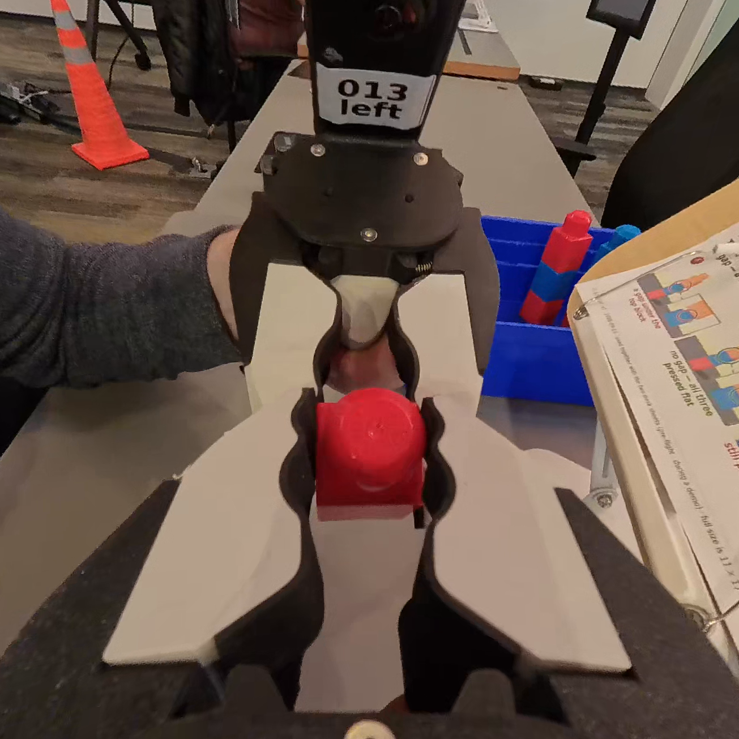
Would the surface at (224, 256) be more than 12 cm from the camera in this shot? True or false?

True.

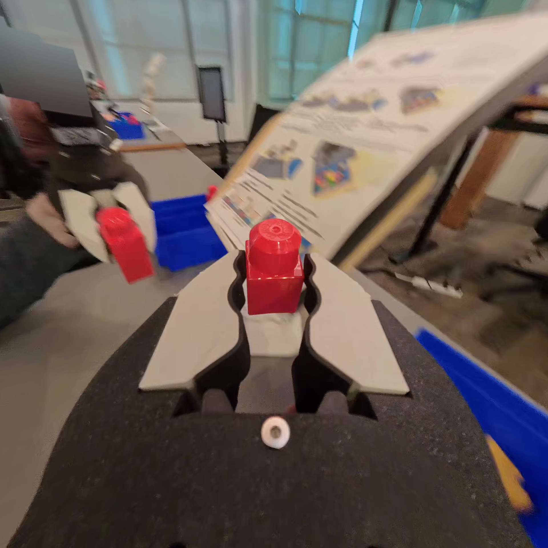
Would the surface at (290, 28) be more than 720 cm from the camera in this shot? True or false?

False.

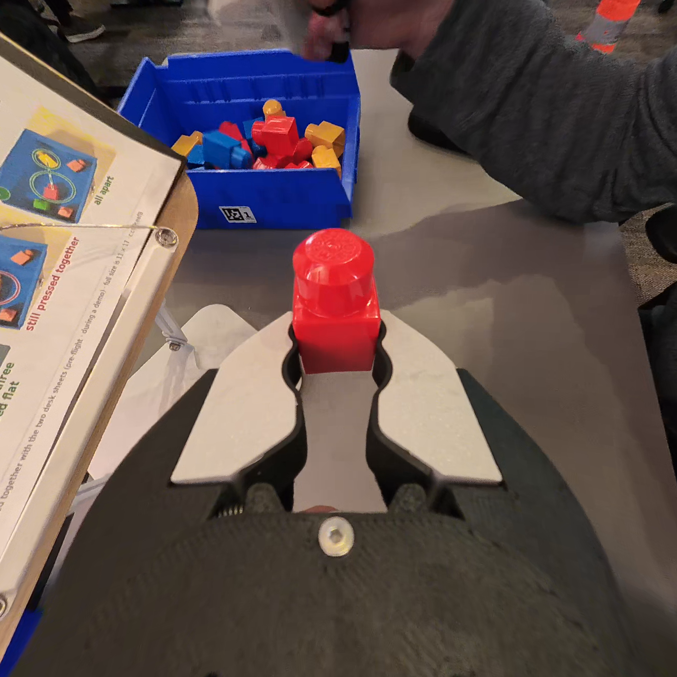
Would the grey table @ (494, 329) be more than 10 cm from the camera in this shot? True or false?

True.

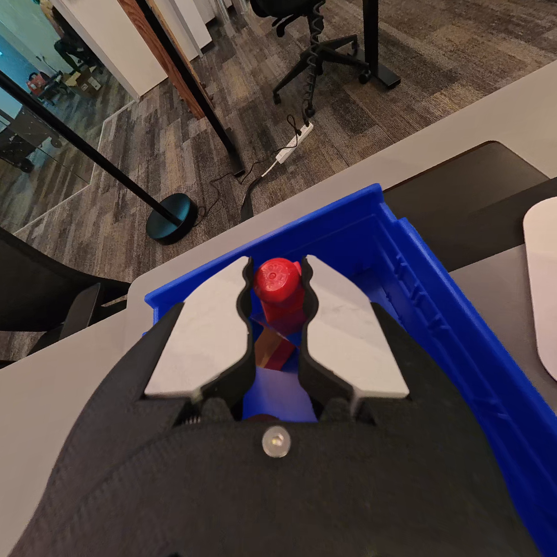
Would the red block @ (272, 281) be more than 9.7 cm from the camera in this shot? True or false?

True.

